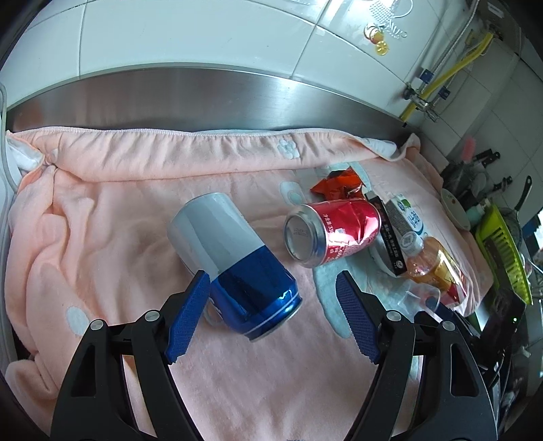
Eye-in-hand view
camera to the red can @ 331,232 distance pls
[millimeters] Approximately 183 mm
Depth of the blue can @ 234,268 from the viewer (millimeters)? Approximately 131 mm
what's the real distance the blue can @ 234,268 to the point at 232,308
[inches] Approximately 1.1 in
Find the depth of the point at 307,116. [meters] Approximately 0.348 m
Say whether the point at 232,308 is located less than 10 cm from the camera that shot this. No
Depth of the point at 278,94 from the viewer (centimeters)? Approximately 28.5 cm
